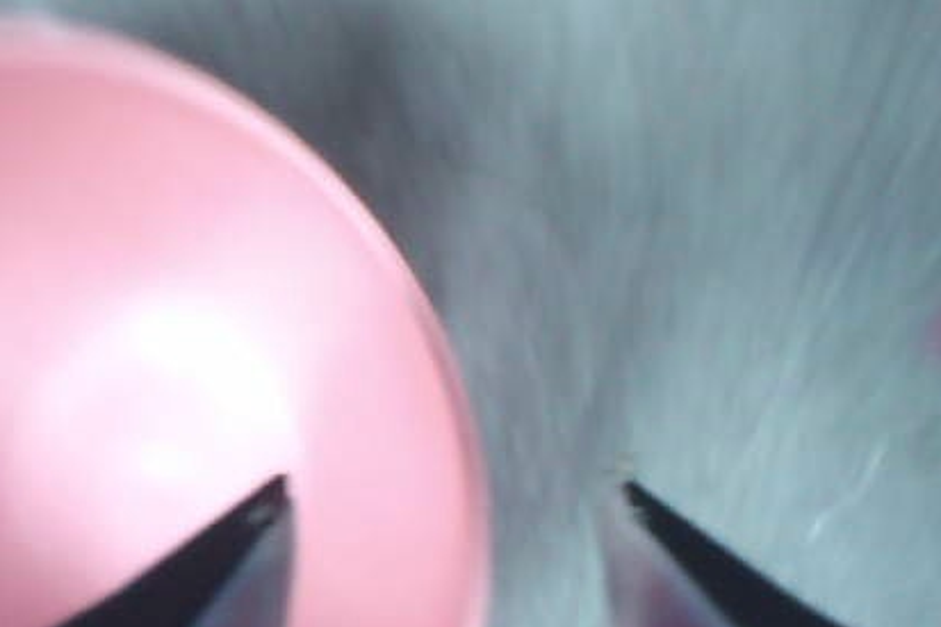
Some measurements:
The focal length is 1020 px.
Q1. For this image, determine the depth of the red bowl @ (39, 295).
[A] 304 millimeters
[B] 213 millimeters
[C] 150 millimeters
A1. [B]

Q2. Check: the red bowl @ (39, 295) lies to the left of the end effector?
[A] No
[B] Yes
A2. [B]

